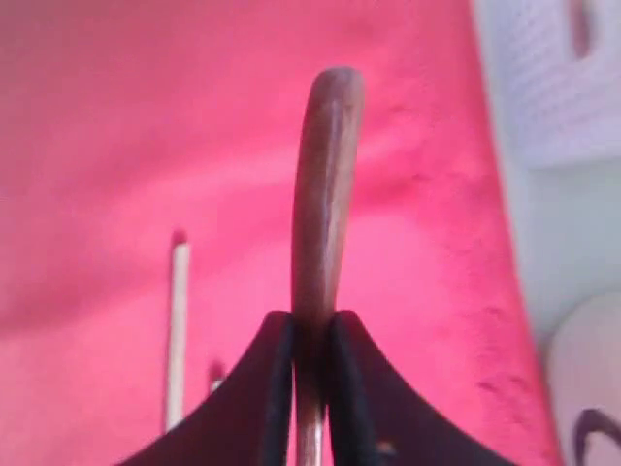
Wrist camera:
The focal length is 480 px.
- please estimate depth for the point at [150, 133]
I need it in cm.
- 22.8 cm
- what is distance of the point at [327, 263] to the camera
I need it in cm.
- 9.6 cm
- Estimate the camera's range to the point at [319, 125]. I need it in cm.
- 8.8 cm
- So how far away from us is the point at [277, 251] in this picture in cm?
- 23.4 cm
- For this image, determine the depth of the point at [209, 27]. I need it in cm.
- 23.8 cm
- The point at [419, 196] is it farther from camera than the point at [307, 268]? Yes or no?
- yes
- How far does the point at [277, 251] sit from the point at [419, 196] in cm?
- 8.1 cm
